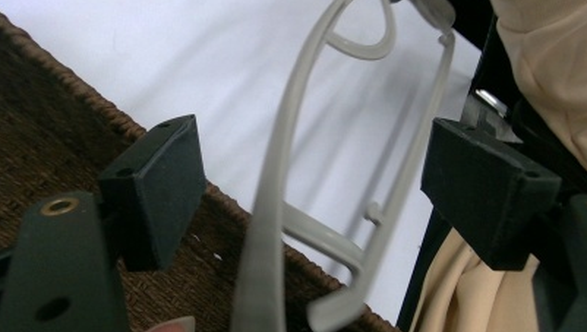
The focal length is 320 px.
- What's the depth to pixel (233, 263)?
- About 233 mm.
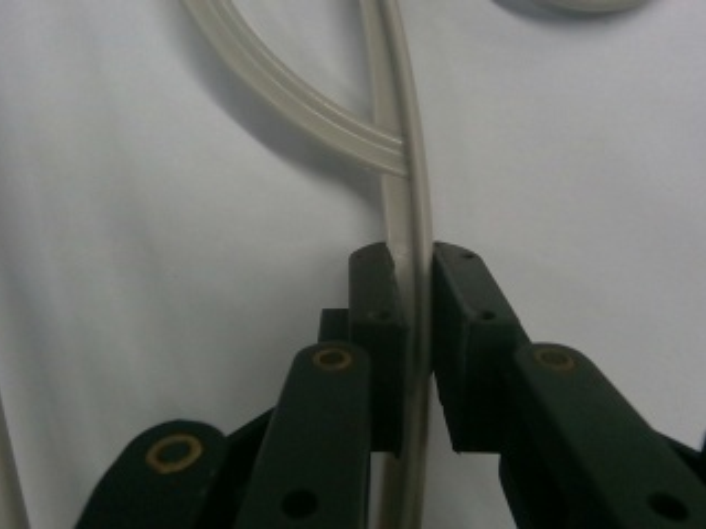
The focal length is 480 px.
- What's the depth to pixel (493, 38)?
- About 125 mm.
